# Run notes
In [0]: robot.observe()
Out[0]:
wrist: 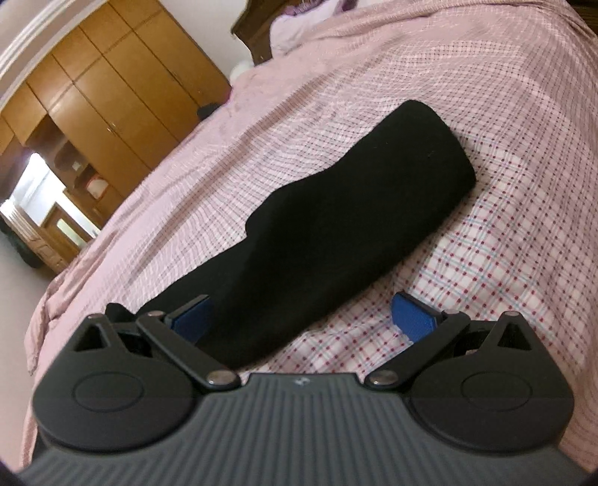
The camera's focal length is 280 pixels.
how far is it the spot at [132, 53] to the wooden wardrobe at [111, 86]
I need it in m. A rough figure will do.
0.4 m
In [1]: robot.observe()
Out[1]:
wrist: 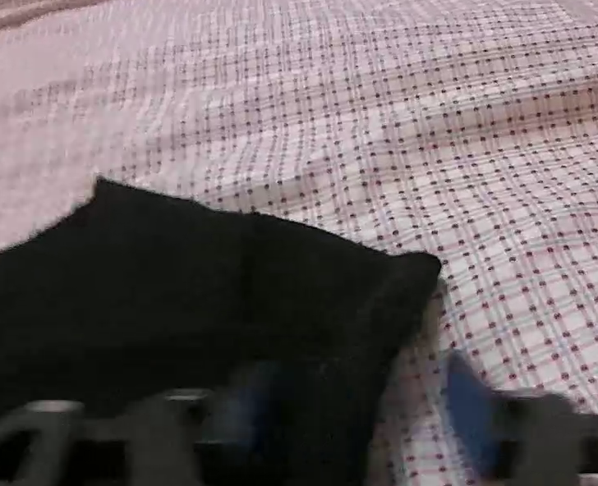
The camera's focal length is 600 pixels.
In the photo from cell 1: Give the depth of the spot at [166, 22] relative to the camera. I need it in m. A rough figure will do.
0.5 m
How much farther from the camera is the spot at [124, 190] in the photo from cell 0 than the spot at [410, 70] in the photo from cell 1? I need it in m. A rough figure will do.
2.1 m
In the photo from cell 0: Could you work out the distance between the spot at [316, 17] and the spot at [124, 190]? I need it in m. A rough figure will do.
2.4 m
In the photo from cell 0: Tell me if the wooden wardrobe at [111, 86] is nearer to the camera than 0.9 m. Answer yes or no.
no
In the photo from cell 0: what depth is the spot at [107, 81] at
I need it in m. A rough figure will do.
2.0 m
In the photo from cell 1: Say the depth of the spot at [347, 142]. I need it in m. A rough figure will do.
0.3 m
